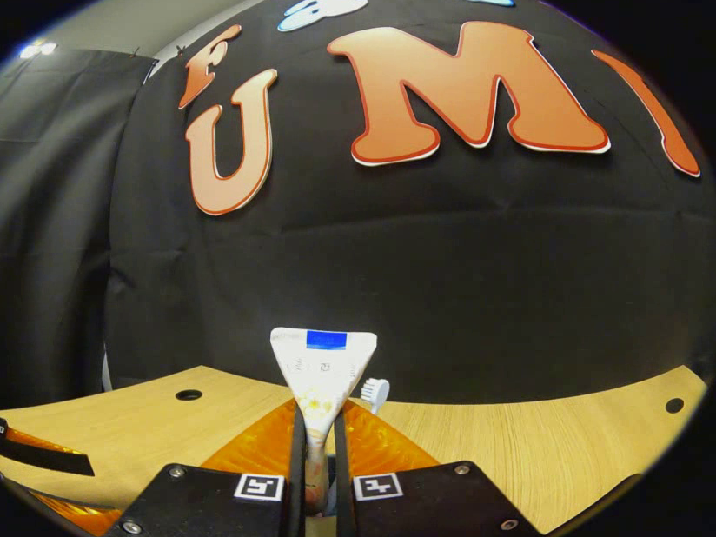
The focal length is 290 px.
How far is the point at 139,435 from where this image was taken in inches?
8.58

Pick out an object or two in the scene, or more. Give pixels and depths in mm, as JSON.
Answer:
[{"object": "flat tube", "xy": [322, 369], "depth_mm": 131}]

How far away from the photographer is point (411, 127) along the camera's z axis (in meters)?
0.315

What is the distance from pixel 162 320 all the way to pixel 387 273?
0.576 metres

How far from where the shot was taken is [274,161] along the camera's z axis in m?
0.411

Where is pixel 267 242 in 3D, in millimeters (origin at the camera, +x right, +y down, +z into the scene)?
(-148, -49, 437)

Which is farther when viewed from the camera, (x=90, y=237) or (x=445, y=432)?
(x=90, y=237)

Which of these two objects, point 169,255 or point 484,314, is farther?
point 169,255

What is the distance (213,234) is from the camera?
49.1 cm

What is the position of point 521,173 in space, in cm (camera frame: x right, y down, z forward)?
(20.1, -13.0, 27.4)

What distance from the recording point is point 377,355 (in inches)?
15.28

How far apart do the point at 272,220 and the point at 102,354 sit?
69.8cm

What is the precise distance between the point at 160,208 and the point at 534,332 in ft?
2.696

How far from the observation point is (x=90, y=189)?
0.472 metres

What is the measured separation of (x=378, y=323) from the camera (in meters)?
0.382

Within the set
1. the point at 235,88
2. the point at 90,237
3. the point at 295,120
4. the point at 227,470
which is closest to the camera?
the point at 227,470

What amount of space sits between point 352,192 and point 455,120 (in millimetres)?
183

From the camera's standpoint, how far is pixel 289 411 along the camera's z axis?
115 mm
